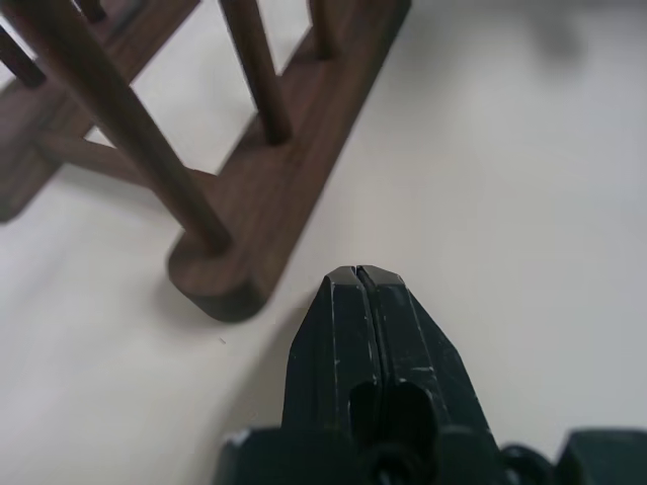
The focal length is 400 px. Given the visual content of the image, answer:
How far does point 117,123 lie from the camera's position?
2.52 inches

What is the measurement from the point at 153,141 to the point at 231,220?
0.111ft

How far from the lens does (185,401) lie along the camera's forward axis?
0.10m

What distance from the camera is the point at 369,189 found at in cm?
11.9

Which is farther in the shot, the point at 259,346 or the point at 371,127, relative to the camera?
the point at 371,127

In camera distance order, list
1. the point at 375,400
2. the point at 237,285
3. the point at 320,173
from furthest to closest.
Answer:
the point at 320,173, the point at 237,285, the point at 375,400

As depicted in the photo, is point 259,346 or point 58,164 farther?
point 58,164

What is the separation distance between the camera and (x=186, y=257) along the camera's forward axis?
9.6 cm

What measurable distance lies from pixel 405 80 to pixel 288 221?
7.3cm

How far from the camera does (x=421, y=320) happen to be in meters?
0.07

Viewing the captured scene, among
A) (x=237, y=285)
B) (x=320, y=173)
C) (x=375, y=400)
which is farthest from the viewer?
(x=320, y=173)

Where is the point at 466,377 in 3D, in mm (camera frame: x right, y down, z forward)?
(23, 22, 65)

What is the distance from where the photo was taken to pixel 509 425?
81 mm

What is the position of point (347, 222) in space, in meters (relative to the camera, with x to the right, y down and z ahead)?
(0.007, -0.006, 0.115)

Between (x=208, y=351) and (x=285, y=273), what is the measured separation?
28 millimetres

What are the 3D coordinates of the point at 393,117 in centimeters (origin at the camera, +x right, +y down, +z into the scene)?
(2.3, -4.1, 13.3)

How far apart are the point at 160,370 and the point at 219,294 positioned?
0.090 feet

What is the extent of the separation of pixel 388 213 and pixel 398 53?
0.237ft

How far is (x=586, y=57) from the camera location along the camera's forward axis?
13.4 cm

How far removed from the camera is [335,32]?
0.411ft

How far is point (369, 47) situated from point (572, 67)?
0.07 m

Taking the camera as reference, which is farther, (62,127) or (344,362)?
(62,127)

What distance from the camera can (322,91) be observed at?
121 mm
